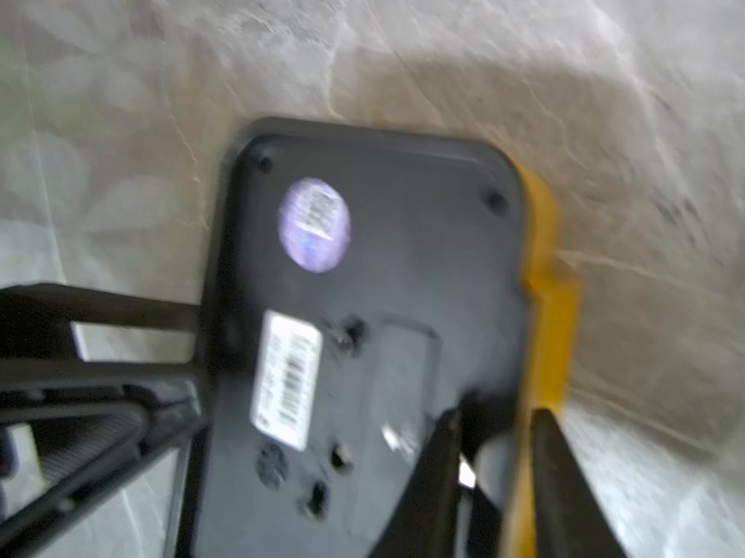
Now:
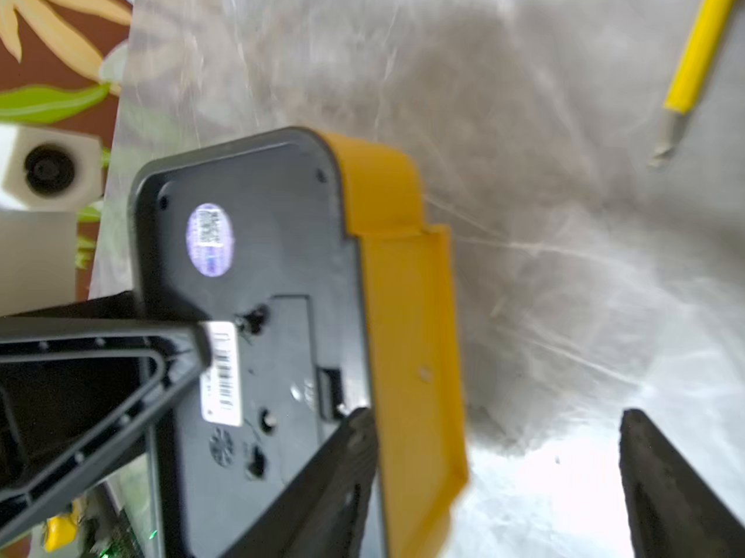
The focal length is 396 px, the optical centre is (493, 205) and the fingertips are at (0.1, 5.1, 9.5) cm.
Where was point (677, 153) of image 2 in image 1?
out of view
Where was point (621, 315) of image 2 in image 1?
[697, 358]
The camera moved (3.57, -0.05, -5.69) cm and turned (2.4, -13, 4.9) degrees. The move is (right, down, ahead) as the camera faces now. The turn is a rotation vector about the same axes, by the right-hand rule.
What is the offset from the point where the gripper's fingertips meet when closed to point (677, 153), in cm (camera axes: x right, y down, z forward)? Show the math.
Match in image 1: out of view, so can't triangulate
Estimated depth ≈ 14.2 cm
Right of the camera = (x - centre x) * depth / focal length = (677 - 493) * 14.2 / 396 = 6.6 cm
Down from the camera = (y - centre y) * depth / focal length = (153 - 205) * 14.2 / 396 = -1.9 cm
From the fingertips = (right, down, depth) - fingertips = (6.6, -1.9, 14.2) - (0.1, 5.1, 9.5) = (6.5, -7.0, 4.7) cm
Is that point where the fingertips would close? no
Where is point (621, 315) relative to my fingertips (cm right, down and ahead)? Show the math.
Match in image 1: (697, 358)
Lens distortion: small
With the camera's turn undone = (697, 358) rotated by (-2.4, 13, -4.9) degrees = (850, 380)
Shift in x = 850 - 621 = 229 px
Pixels from centre = 850 - 493 = 357 px
Depth = (focal length * move right - pixels from centre * move ahead) / shift = (396 * 3.57 - 357 * (-5.69)) / 229 = (1413.72 - (-2031.33)) / 229 = 3445.05 / 229 = 15.0 cm
Right of the camera ≈ 4.8 cm
Down from the camera ≈ 3.9 cm
From the fingertips = (right, down, depth) - fingertips = (4.8, 3.9, 15.0) - (0.1, 5.1, 9.5) = (4.7, -1.2, 5.5) cm
Is that point where the fingertips would close? no
